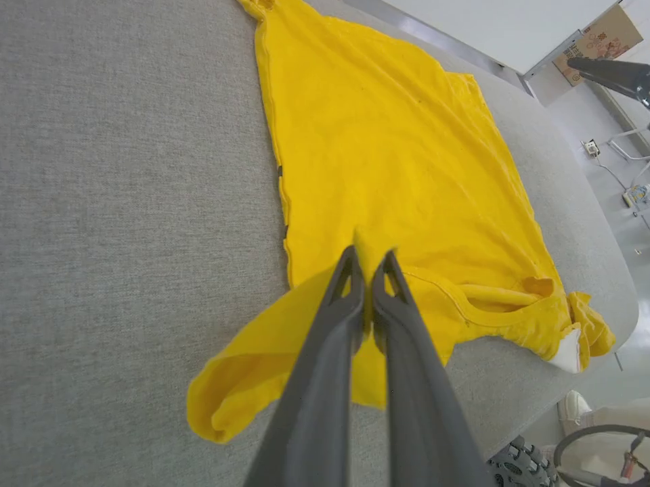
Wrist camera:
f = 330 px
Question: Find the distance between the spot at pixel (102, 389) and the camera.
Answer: 0.147 metres

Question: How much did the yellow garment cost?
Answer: Can't tell from the photo.

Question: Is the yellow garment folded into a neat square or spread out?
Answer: It is spread out, with its sleeves extending to the sides.

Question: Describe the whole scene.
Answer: A yellow long-sleeved garment lies spread out on a grey fabric-like surface with a rounded edge, and the two dark fingers of a gripper reach toward it from the bottom of the view. Beyond the edge is a pale floor with a brown cardboard box, some cables and part of a white piece of furniture. In the lower right corner there are a white shoe, a dark cable and a patterned black-and-white item.

